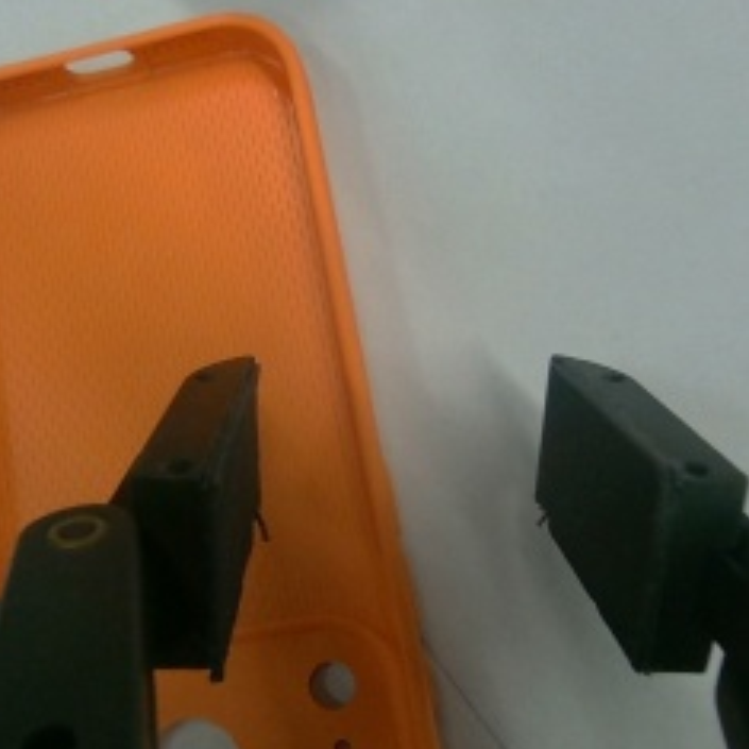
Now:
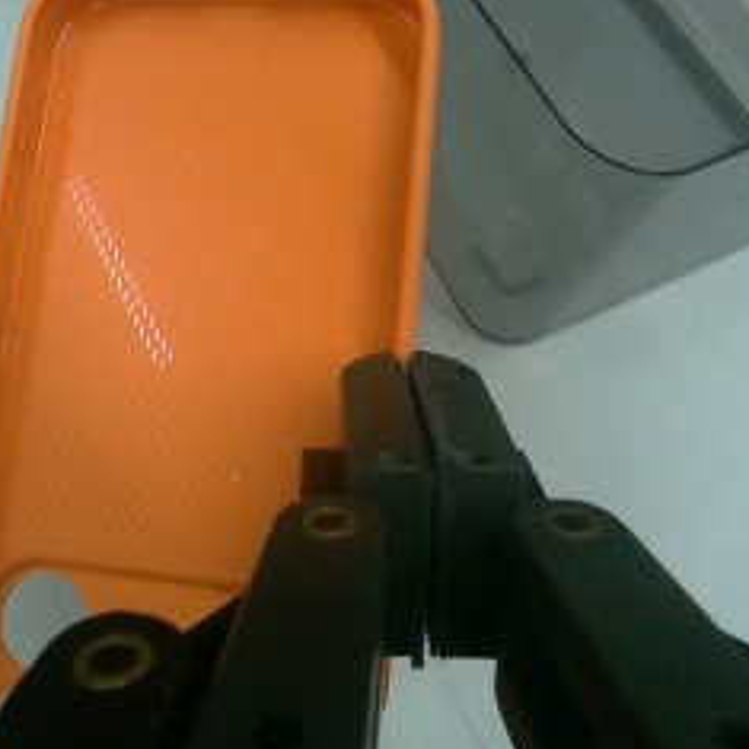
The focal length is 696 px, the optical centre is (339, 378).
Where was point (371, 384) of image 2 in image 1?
on the gripper
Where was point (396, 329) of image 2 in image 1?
moved
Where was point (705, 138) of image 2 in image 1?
out of view
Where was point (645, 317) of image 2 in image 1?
out of view
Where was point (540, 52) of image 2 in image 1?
out of view
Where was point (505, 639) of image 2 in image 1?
on the gripper
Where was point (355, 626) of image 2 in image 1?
on the gripper
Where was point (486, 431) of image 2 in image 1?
on the gripper
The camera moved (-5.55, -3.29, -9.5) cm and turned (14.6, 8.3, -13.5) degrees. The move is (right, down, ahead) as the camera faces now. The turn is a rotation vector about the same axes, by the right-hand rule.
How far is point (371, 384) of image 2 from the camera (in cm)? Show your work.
In image 1: it moves with the camera, so can't triangulate
Estimated depth ≈ 9.2 cm
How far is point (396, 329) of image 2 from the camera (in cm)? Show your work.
In image 1: it moved, so can't triangulate
Estimated depth ≈ 10.0 cm
